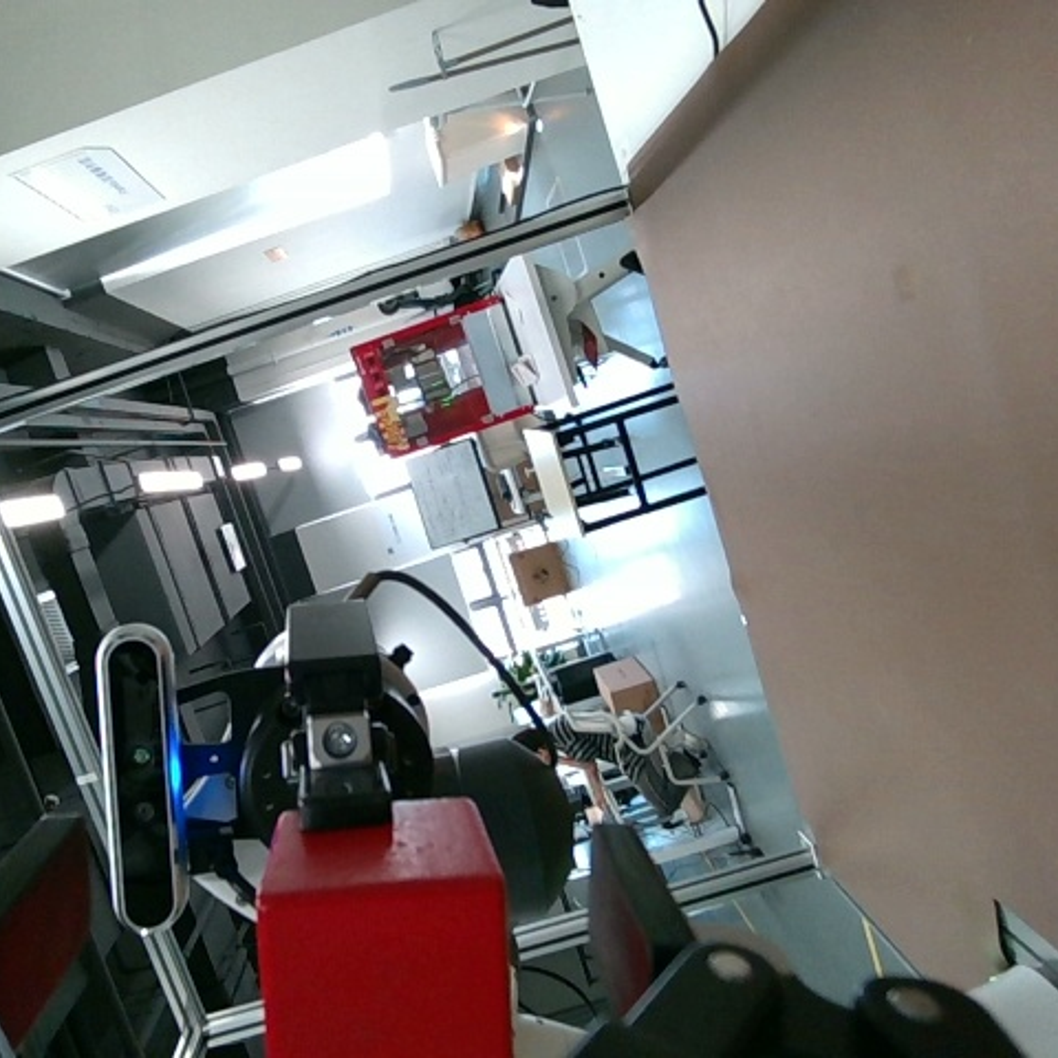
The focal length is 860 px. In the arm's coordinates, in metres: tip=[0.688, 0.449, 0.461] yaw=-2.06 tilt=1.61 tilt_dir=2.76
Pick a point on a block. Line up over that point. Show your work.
Block: at (382, 926)
Spot straight below the gripper: (348, 843)
Gap right in the picture ≈ 0.011 m
Gap up in the picture ≈ 0.011 m (measured in the arm's xy plane; from this camera angle, the point appears below the landing spot)
Picture right, in the arm's axes = (cos(yaw), sin(yaw)) = (cos(-2.06), sin(-2.06)) = (-0.470, -0.883)
Picture up, in the arm's axes = (-sin(yaw), cos(yaw)) = (0.883, -0.470)
Move = gap right × picture right + gap up × picture up = 0.011 × (-0.470, -0.883) + 0.011 × (0.883, -0.470) = (0.005, -0.015) m
Target = tip + move = (0.688, 0.449) + (0.005, -0.015) = (0.693, 0.434) m
Distance to move = √(0.005² + (-0.015)²) = 0.016 m
Already lined up (within 0.02 m)? 0.016 < 0.02, so yes
